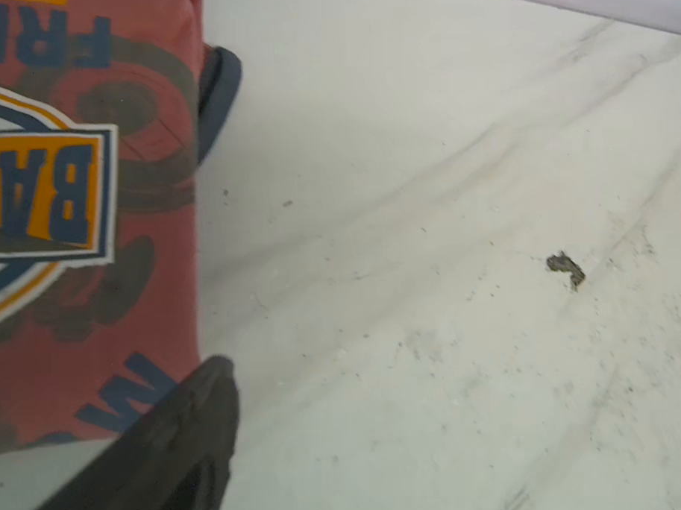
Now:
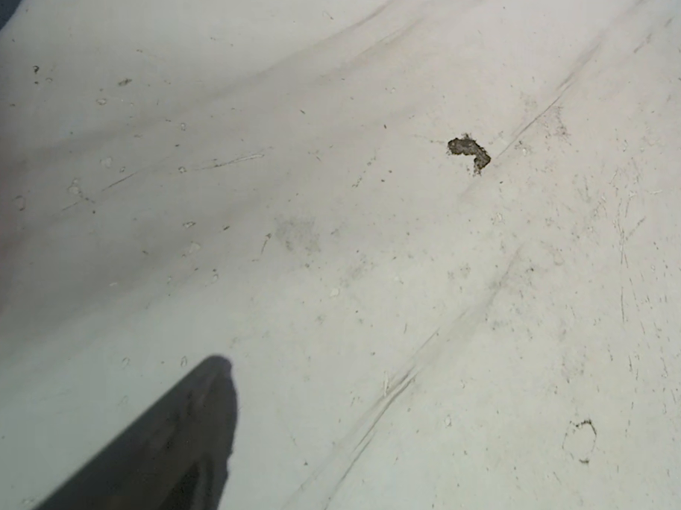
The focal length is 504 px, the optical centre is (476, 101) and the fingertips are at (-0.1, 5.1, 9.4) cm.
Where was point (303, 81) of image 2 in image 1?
[423, 201]
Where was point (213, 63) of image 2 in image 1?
[353, 185]
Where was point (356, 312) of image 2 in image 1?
[474, 423]
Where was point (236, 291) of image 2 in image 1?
[375, 397]
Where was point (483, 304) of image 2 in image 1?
[587, 423]
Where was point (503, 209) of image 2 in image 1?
[599, 327]
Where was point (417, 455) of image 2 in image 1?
out of view
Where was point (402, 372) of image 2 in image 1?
[517, 488]
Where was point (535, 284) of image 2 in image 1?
[634, 405]
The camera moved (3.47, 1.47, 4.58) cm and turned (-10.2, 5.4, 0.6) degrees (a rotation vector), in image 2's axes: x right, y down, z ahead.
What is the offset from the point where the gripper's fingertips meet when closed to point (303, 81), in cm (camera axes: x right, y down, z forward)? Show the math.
Match in image 1: (423, 201)
Lens distortion: small
Without the rotation = (423, 201) rotated by (10.2, -5.4, -0.6) degrees = (376, 111)
Shift in x = 376 - 303 = 73 px
Pixels from centre = 376 - 476 = -100 px
Depth = (focal length · move right - pixels from centre · move ahead) / shift = (504 · 3.47 - (-100) · 4.58) / 73 = (1748.88 - (-458)) / 73 = 2206.88 / 73 = 30.2 cm
Right of the camera = (x - centre x) · depth / focal length = (303 - 476) · 30.2 / 504 = -10.4 cm
Down from the camera = (y - centre y) · depth / focal length = (81 - 101) · 30.2 / 504 = -1.2 cm
Offset = (right, down, depth) - fingertips = (-10.4, -1.2, 30.2) - (-0.1, 5.1, 9.4) = (-10.3, -6.3, 20.8) cm
Would closing now pinch that exact spot? no
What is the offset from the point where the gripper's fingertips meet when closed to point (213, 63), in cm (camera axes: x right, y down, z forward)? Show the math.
Match in image 1: (353, 185)
Lens distortion: small
Without the rotation = (353, 185) rotated by (10.2, -5.4, -0.6) degrees = (304, 97)
Shift in x = 304 - 213 = 91 px
Pixels from centre = 304 - 476 = -172 px
Depth = (focal length · move right - pixels from centre · move ahead) / shift = (504 · 3.47 - (-172) · 4.58) / 91 = (1748.88 - (-787.76)) / 91 = 2536.64 / 91 = 27.9 cm
Right of the camera = (x - centre x) · depth / focal length = (213 - 476) · 27.9 / 504 = -14.6 cm
Down from the camera = (y - centre y) · depth / focal length = (63 - 101) · 27.9 / 504 = -2.1 cm
Offset = (right, down, depth) - fingertips = (-14.6, -2.1, 27.9) - (-0.1, 5.1, 9.4) = (-14.5, -7.2, 18.5) cm
Would closing now pinch that exact spot? no
